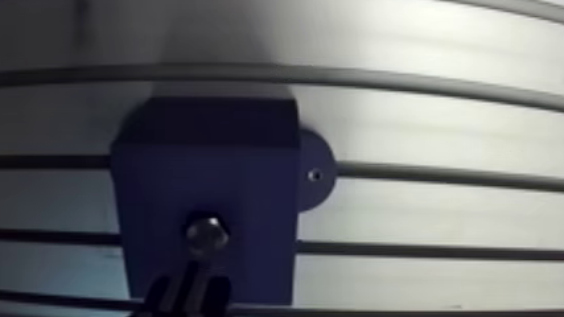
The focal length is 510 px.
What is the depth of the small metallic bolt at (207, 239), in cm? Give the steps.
True size: about 1.5 cm
Edges: (198, 219), (214, 252)
Size in the image = sqrt((214 - 198)^2 + (252 - 219)^2) = 37 px
Distance = focal length * true size / size in the image = 510 * 1.5 / 37 = 20.7 cm
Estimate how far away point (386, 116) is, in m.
0.25
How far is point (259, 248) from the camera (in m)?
0.21
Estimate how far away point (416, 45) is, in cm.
23.4
